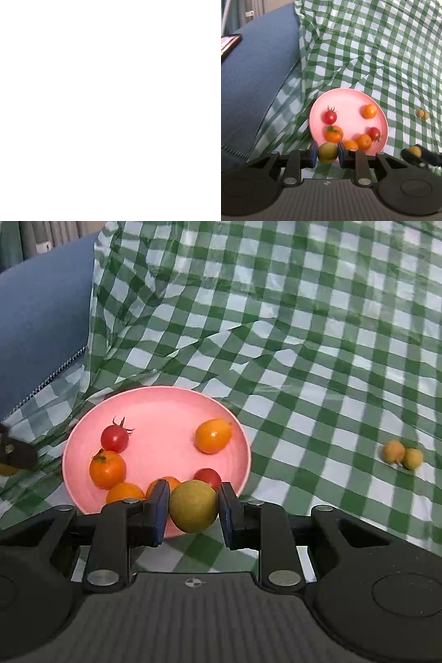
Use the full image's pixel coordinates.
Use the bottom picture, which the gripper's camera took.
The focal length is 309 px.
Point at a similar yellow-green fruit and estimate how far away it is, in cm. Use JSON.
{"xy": [193, 505], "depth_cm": 12.8}
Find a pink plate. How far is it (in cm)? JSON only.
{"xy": [157, 408], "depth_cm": 37.8}
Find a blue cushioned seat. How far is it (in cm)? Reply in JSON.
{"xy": [25, 313], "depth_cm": 33.1}
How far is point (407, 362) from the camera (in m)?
0.424
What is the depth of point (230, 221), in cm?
50.2
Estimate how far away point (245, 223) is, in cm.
49.7
